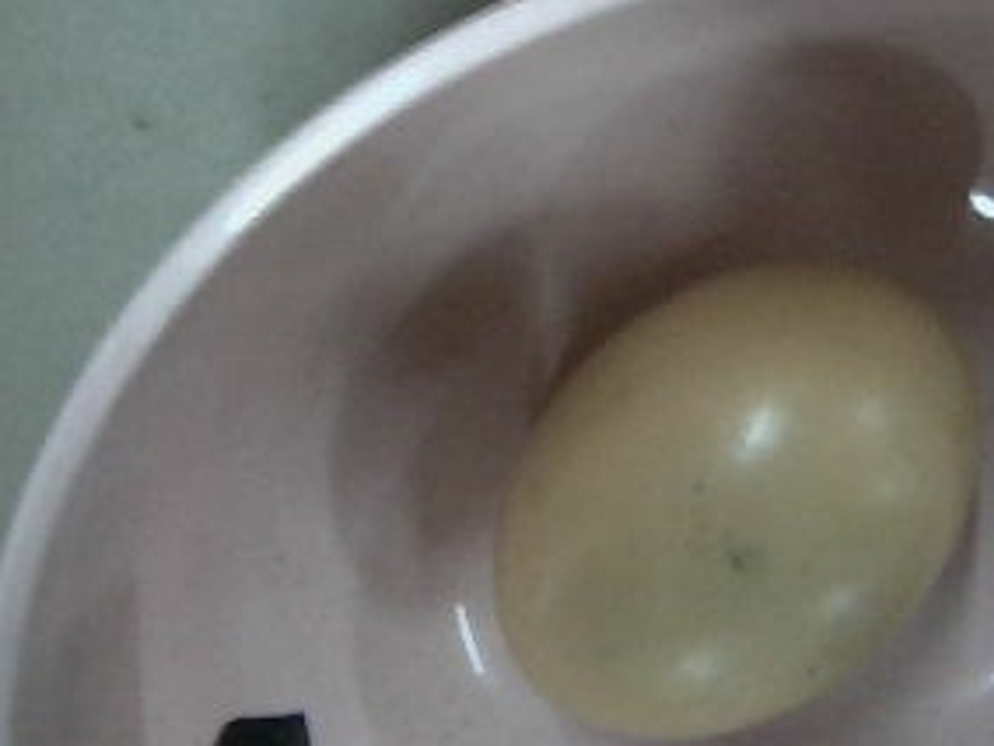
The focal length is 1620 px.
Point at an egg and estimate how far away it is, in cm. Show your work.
Position in the image: (743, 481)
Opposite edges: (542, 693), (928, 307)
Apparent span = √((928 − 542)² + (693 − 307)²) = 546 px
Real span ≈ 5.8 cm
Depth = focal length × real span ÷ apparent span = 1620 × 5.8 ÷ 546 = 17.2 cm
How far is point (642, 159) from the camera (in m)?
0.178
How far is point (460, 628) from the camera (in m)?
0.191
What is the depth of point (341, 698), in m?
0.181
